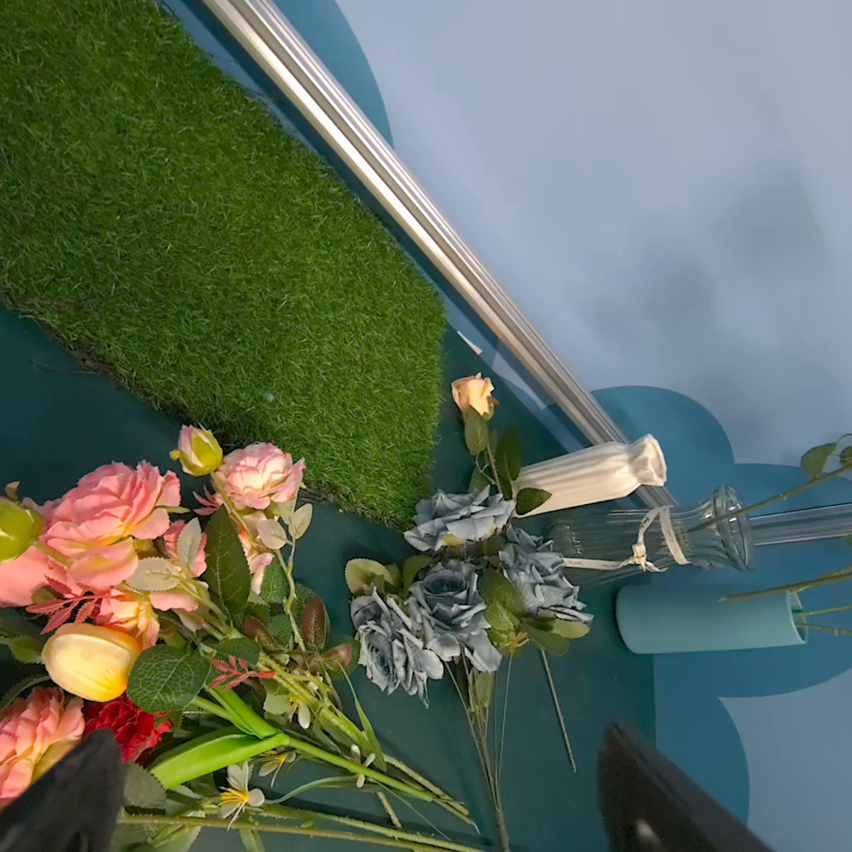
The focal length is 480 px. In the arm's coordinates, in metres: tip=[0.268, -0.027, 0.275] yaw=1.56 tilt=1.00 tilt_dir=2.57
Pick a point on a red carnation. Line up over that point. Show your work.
Red carnation: at (120, 717)
Spot straight below the gripper: (109, 672)
Error right in the picture ≈ -0.039 m (as if seen from straight overhead; perspective puts the point's pixel right of the landing spot)
Error up in the picture ≈ 0.004 m
Picture right, in the arm's axes = (cos(yaw), sin(yaw)) = (cos(1.56), sin(1.56)) = (0.011, 1.000)
Picture up, in the arm's axes = (-sin(yaw), cos(yaw)) = (-1.000, 0.011)
Move = error right * picture right + error up * picture up = -0.039 * (0.011, 1.000) + 0.004 * (-1.000, 0.011) = (-0.004, -0.039) m
Target = tip + move = (0.268, -0.027) + (-0.004, -0.039) = (0.264, -0.066) m
Length of the move = sqrt((-0.004)^2 + (-0.039)^2) = 0.039 m
Already lined up (within 0.02 m)? 0.039 >= 0.02, so no
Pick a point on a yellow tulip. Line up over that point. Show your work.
Yellow tulip: at (91, 654)
Spot straight below the gripper: (109, 672)
Error right in the picture ≈ -0.009 m
Error up in the picture ≈ 0.008 m
Picture right, in the arm's axes = (cos(yaw), sin(yaw)) = (cos(1.56), sin(1.56)) = (0.011, 1.000)
Picture up, in the arm's axes = (-sin(yaw), cos(yaw)) = (-1.000, 0.011)
Move = error right * picture right + error up * picture up = -0.009 * (0.011, 1.000) + 0.008 * (-1.000, 0.011) = (-0.008, -0.009) m
Target = tip + move = (0.268, -0.027) + (-0.008, -0.009) = (0.260, -0.036) m
Length of the move = sqrt((-0.008)^2 + (-0.009)^2) = 0.012 m
Already lined up (within 0.02 m)? 0.012 < 0.02, so yes
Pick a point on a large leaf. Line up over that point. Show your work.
Large leaf: at (172, 669)
Spot straight below the gripper: (109, 672)
Error right in the picture ≈ 0.027 m
Error up in the picture ≈ 0.000 m
Picture right, in the arm's axes = (cos(yaw), sin(yaw)) = (cos(1.56), sin(1.56)) = (0.011, 1.000)
Picture up, in the arm's axes = (-sin(yaw), cos(yaw)) = (-1.000, 0.011)
Move = error right * picture right + error up * picture up = 0.027 * (0.011, 1.000) + 0.000 * (-1.000, 0.011) = (0.000, 0.027) m
Target = tip + move = (0.268, -0.027) + (0.000, 0.027) = (0.268, 0.000) m
Length of the move = sqrt(0.000^2 + 0.027^2) = 0.027 m
Already lined up (within 0.02 m)? 0.027 >= 0.02, so no
